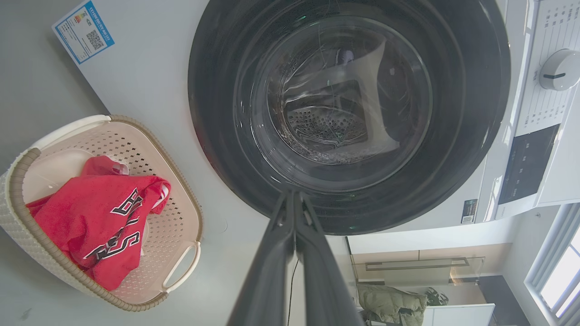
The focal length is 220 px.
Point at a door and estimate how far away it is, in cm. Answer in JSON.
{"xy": [217, 136], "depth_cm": 35.1}
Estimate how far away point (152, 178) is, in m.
0.381
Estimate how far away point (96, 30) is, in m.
0.303
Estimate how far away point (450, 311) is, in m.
2.365
